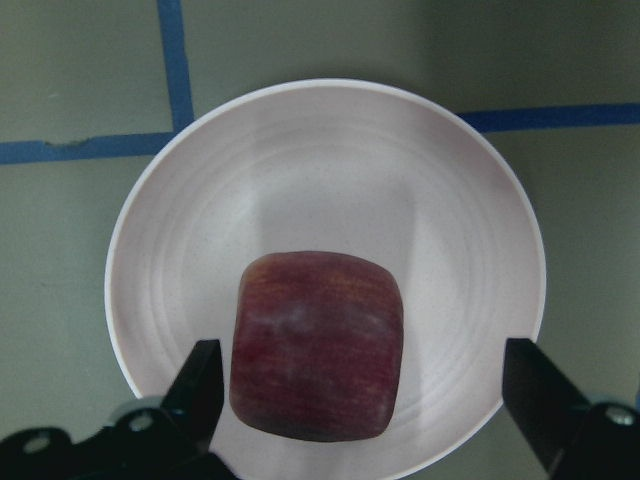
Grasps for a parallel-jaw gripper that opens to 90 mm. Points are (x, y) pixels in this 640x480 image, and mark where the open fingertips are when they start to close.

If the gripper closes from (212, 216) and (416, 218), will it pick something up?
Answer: No

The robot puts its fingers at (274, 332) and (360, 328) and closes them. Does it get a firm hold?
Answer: No

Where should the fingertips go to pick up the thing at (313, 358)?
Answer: [[207, 328], [416, 346]]

